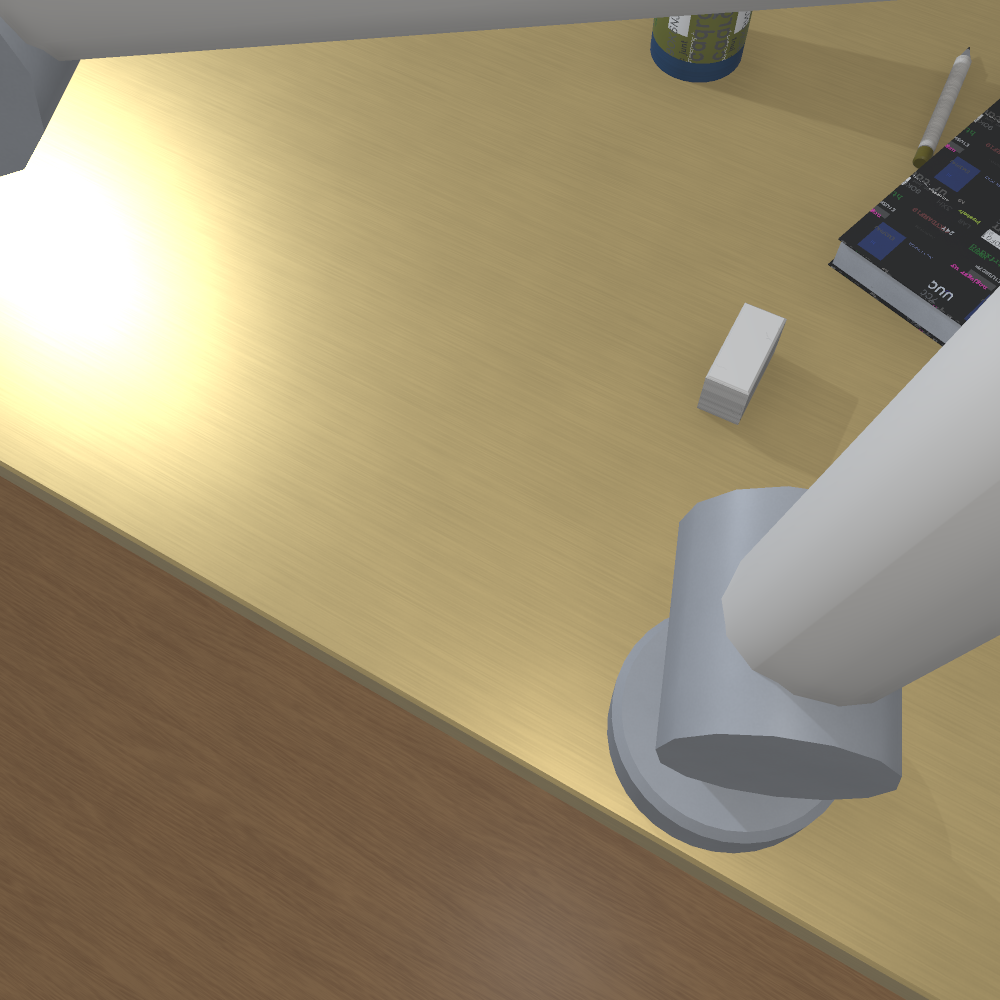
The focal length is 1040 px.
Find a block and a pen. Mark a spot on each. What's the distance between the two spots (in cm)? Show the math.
Block: pixel (741, 363), depth: about 53.7 cm
Pen: pixel (942, 109), depth: about 64.5 cm
Gap across the image: about 22.7 cm
Depth gap = 64.5 - 53.7 = 10.8 cm
Straight-line distance = sqrt(gap across the image^2 + depth gap^2) = sqrt(22.7^2 + 10.8^2) = 25.1 cm
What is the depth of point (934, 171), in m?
0.605
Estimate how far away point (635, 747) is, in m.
0.446
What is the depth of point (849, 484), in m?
0.260
